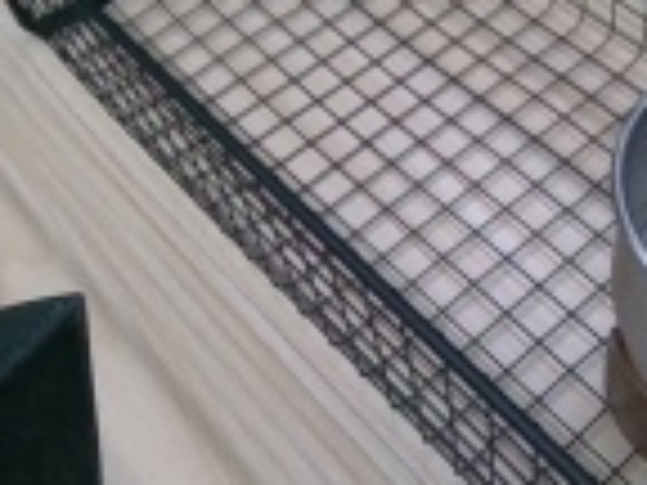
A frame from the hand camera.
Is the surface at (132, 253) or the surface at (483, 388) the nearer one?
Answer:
the surface at (483, 388)
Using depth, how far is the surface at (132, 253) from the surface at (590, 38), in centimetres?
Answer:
16.7 cm
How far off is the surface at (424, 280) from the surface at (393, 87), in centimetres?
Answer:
7.7 cm
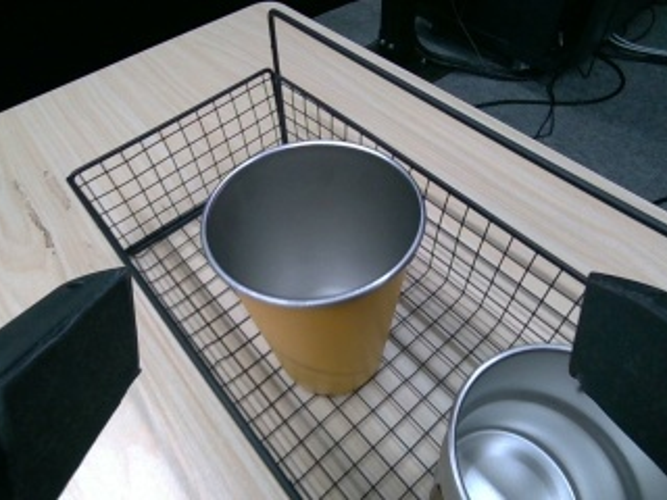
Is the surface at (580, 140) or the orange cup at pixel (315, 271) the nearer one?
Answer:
the orange cup at pixel (315, 271)
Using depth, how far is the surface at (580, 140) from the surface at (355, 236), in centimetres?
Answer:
134.6 cm
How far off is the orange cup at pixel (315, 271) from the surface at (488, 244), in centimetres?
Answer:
12.2 cm
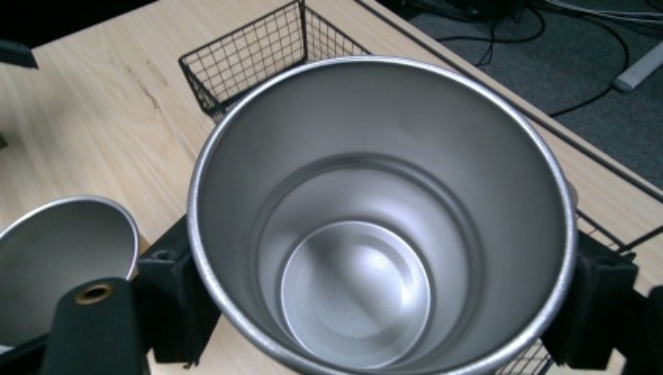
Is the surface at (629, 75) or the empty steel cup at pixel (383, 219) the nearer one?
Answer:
the empty steel cup at pixel (383, 219)
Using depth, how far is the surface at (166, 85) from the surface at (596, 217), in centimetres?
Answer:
48.3 cm
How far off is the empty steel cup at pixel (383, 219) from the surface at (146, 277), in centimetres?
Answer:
7.9 cm
